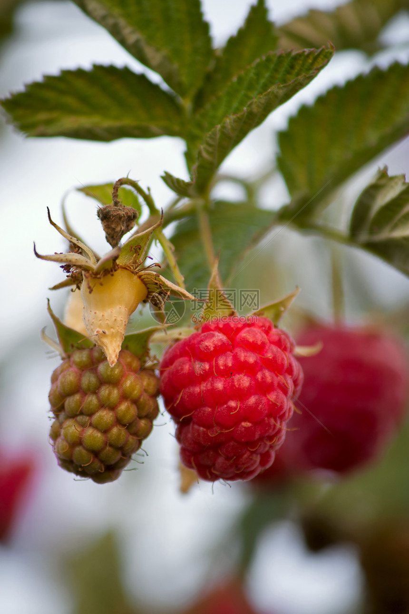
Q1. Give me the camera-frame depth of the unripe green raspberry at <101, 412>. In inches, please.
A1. About 4.5 in from the camera.

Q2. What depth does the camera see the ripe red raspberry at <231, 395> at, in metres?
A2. Its depth is about 0.116 m.

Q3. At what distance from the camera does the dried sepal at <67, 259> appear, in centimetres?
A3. The dried sepal at <67, 259> sits about 11.0 cm away.

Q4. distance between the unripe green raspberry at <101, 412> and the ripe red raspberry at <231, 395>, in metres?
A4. Straight line: 0.018 m.

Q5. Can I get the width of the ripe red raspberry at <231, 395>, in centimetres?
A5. Around 1.8 cm, I'd say.

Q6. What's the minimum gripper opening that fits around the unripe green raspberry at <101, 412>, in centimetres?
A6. I'd put it at 1.4 cm.

